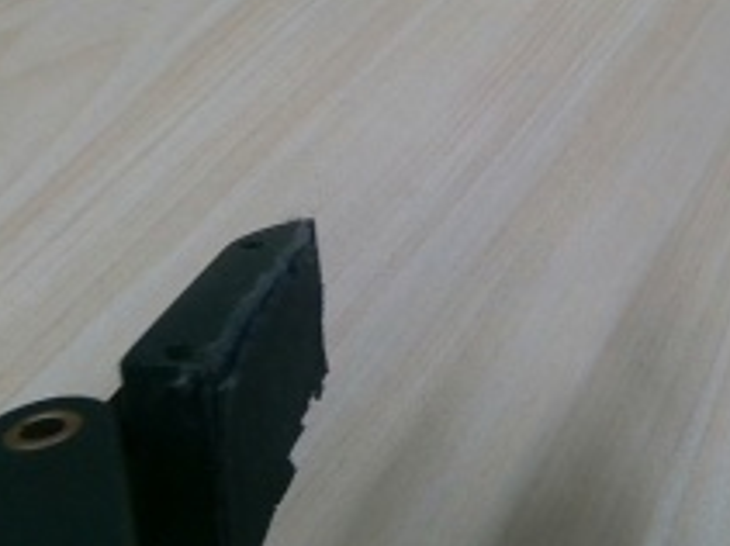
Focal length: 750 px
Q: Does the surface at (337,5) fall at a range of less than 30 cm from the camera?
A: Yes
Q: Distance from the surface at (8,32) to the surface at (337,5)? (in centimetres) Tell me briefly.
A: distance from the surface at (337,5) to the surface at (8,32) is roughly 8 cm
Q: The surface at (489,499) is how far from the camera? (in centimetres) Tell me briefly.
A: Looking through the camera, the surface at (489,499) is about 13 cm away.
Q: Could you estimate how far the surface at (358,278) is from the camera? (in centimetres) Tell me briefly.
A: Looking through the camera, the surface at (358,278) is about 15 cm away.
